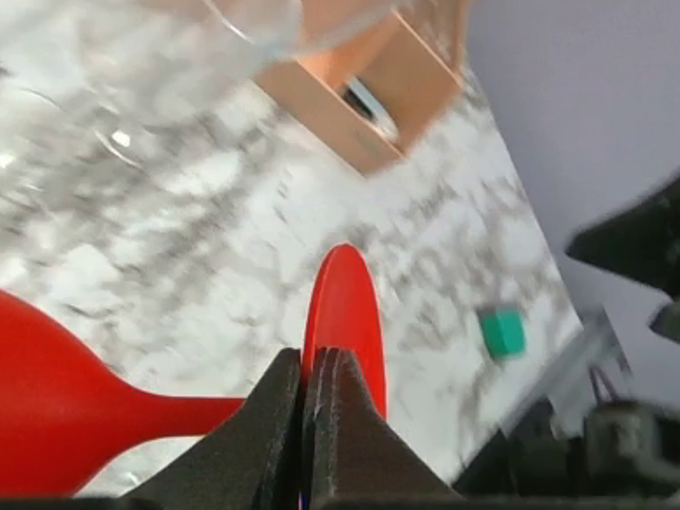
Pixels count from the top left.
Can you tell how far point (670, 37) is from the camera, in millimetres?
Point (670, 37) sits about 772mm away.
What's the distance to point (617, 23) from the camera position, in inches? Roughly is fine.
31in from the camera.
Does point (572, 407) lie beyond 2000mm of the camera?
no
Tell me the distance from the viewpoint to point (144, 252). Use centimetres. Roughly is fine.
That's 44cm.
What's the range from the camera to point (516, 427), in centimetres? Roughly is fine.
It's roughly 69cm from the lens.
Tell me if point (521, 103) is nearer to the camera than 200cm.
yes
